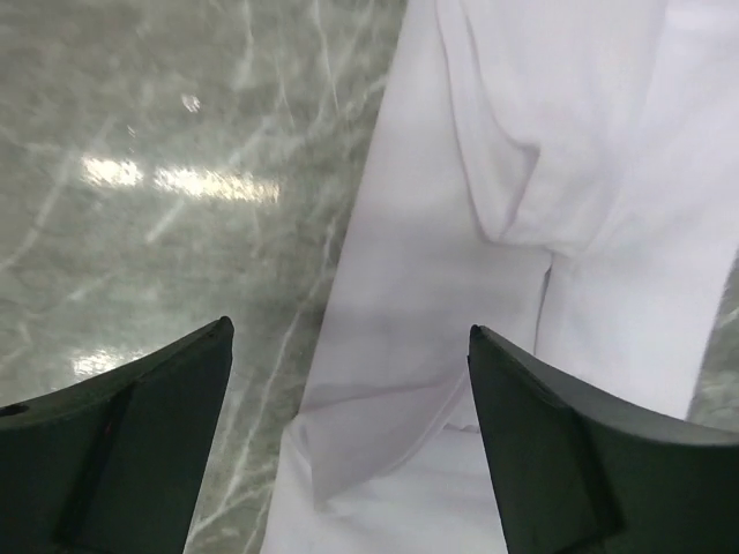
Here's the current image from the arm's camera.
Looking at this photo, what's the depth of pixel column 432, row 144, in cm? Somewhere near 22.7 centimeters.
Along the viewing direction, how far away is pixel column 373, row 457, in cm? Roughly 23.5 centimeters from the viewpoint.
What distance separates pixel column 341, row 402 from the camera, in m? Roughly 0.235 meters from the viewpoint.
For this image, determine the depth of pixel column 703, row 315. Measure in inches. It's roughly 10.5 inches from the lens.
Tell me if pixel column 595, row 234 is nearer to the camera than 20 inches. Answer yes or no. yes
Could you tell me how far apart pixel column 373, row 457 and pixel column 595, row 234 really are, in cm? My estimate is 17.0 centimeters.
